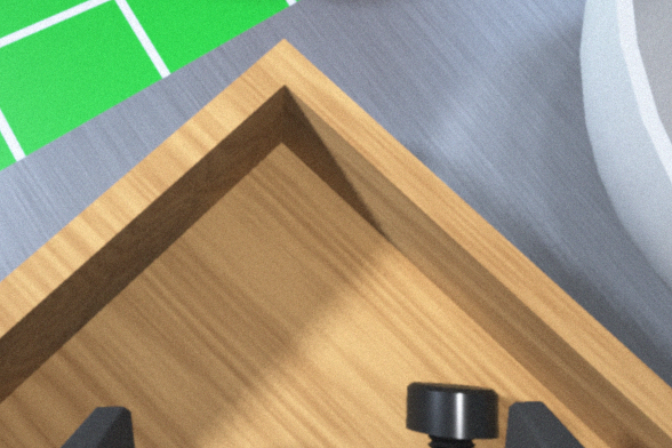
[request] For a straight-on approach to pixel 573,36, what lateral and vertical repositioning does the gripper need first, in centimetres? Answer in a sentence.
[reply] 7.5 cm right and 7.6 cm up should do it.
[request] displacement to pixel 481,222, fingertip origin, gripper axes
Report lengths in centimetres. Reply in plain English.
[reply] To get to pixel 481,222: 3.1 cm right, 3.5 cm up and 1.6 cm forward.
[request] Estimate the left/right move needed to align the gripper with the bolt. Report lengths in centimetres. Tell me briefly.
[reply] For the bolt: 2.6 cm right.
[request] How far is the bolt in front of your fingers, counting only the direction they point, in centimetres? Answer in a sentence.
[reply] The bolt is 0.7 cm ahead.
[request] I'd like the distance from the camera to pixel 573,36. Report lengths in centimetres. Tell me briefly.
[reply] Maybe 14.7 cm.
